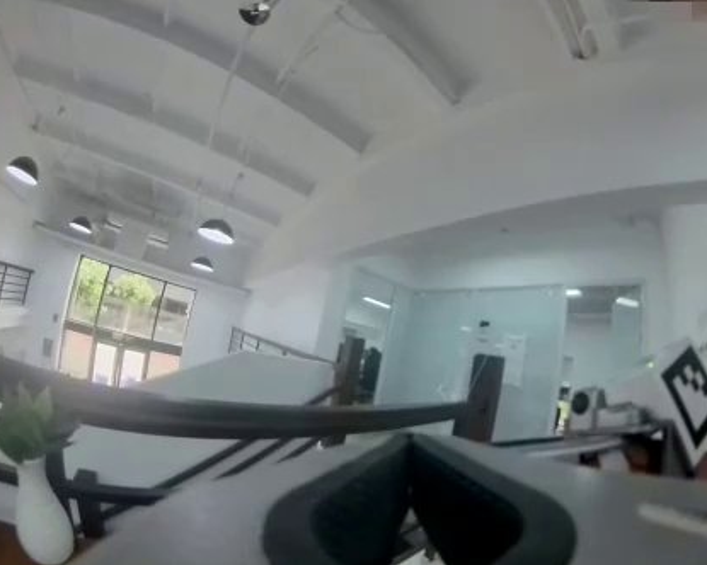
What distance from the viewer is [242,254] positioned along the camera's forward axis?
22.325 ft

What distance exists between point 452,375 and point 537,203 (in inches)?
113.69

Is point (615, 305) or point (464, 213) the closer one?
point (464, 213)

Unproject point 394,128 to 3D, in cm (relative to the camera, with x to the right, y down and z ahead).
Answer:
(44.6, -192.3, 296.0)

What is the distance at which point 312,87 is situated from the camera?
2.685 metres

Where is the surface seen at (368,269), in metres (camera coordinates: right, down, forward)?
(0.231, -0.198, 3.939)

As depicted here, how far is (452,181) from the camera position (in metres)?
1.855

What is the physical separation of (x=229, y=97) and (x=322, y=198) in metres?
1.909

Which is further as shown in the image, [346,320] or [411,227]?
[346,320]

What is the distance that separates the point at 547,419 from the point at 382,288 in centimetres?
306.1

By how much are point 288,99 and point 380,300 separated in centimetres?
310.6

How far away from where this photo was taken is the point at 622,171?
33.40 inches

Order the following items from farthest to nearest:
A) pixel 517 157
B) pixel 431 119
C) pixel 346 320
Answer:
pixel 346 320
pixel 431 119
pixel 517 157

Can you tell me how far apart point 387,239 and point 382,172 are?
0.961 m

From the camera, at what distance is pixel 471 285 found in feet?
11.840

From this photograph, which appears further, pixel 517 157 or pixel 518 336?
pixel 518 336

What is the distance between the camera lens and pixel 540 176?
4.102ft

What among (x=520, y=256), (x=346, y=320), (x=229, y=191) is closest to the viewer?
(x=520, y=256)

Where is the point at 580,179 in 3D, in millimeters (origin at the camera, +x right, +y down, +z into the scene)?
(1200, -609, 1042)

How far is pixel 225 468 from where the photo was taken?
164.0cm

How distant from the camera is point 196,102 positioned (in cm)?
304.0

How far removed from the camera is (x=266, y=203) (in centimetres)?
514.7

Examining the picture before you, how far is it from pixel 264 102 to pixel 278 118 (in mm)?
276
